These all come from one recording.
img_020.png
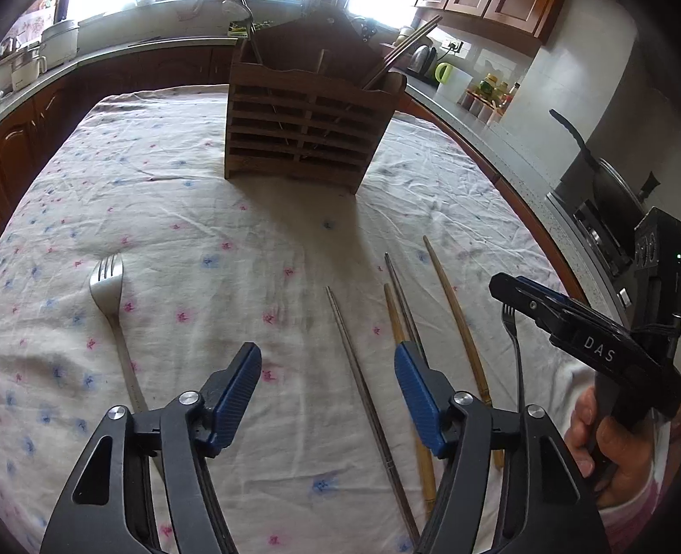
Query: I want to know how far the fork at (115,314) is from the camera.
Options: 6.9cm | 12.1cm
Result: 12.1cm
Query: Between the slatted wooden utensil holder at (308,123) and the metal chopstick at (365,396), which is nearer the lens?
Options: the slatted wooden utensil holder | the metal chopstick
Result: the metal chopstick
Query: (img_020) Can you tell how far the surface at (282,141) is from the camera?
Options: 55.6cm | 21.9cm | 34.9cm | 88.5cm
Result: 21.9cm
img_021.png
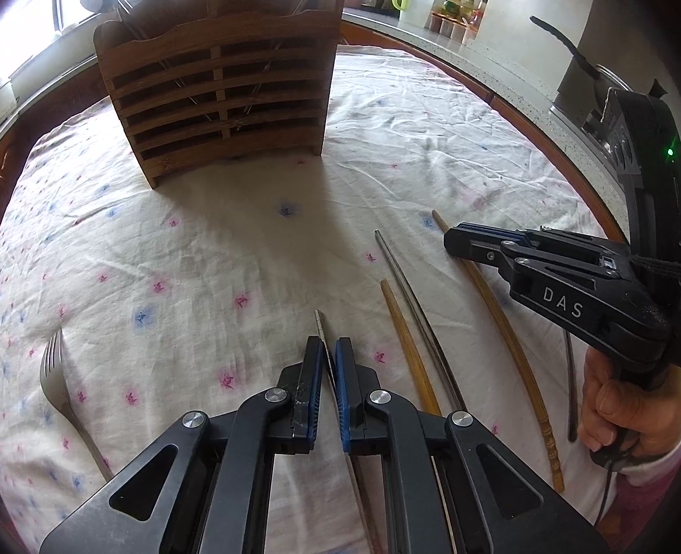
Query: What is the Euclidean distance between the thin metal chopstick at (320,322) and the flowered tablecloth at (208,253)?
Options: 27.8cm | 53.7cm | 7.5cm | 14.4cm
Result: 7.5cm
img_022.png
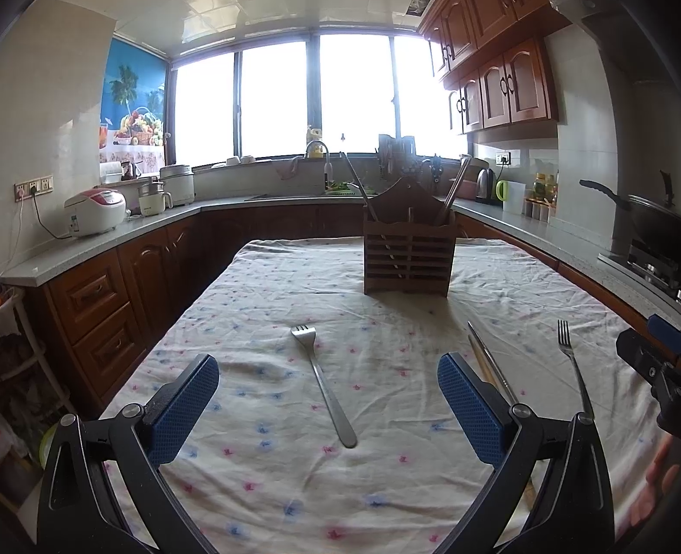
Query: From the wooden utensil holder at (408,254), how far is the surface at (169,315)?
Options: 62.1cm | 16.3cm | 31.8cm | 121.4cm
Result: 121.4cm
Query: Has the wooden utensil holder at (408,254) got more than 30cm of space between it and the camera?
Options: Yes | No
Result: Yes
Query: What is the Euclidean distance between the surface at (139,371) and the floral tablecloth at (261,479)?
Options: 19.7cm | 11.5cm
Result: 19.7cm
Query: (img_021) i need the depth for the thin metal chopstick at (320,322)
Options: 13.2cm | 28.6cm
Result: 13.2cm
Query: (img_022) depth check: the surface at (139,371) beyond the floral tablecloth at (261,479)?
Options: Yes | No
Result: Yes
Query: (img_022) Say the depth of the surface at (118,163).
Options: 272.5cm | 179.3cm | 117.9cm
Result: 117.9cm
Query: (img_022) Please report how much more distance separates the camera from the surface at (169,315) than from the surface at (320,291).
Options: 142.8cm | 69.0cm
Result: 69.0cm
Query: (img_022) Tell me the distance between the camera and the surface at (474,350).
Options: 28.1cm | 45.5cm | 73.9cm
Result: 28.1cm
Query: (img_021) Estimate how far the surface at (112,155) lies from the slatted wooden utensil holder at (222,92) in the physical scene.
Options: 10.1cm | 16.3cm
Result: 16.3cm
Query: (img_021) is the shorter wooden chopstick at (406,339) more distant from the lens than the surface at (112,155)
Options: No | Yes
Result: No
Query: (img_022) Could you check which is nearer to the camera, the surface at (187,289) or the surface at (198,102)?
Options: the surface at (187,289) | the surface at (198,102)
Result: the surface at (187,289)
